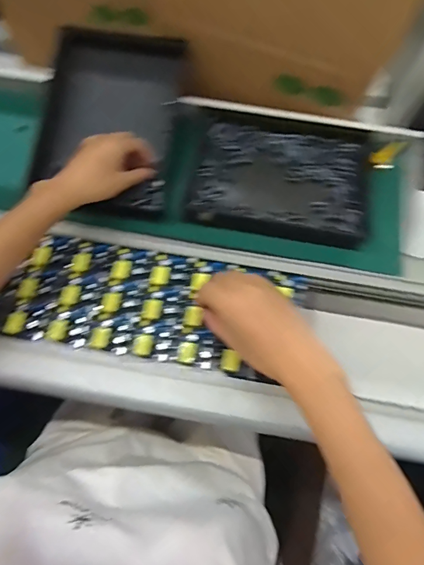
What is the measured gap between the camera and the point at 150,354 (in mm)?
415

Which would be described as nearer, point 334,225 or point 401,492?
point 401,492

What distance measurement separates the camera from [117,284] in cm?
44.0

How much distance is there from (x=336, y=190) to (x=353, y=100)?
11.1 cm

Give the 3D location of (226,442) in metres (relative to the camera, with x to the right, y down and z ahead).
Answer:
(0.021, 0.235, 0.549)

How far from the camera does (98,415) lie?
534 millimetres

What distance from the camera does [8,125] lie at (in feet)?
1.695

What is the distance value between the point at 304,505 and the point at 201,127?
95.5 cm

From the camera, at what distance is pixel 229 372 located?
0.411 meters

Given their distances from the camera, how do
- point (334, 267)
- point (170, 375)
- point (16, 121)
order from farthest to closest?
point (16, 121) > point (334, 267) > point (170, 375)

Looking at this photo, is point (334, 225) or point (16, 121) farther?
point (16, 121)

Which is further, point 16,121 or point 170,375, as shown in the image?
point 16,121

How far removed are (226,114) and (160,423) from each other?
0.459 metres

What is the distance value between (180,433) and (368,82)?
0.537 meters

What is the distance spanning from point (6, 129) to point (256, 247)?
1.255ft

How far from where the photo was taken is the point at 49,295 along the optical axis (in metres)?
0.432

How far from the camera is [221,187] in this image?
486mm

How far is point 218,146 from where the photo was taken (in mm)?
504

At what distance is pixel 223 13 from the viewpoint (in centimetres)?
42.9

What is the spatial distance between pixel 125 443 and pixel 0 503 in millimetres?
223

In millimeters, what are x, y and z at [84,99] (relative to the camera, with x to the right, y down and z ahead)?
(-160, -229, 468)

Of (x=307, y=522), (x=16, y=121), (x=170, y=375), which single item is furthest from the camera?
(x=307, y=522)

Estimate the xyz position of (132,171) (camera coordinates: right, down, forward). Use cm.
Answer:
(-9.3, -12.9, 43.6)
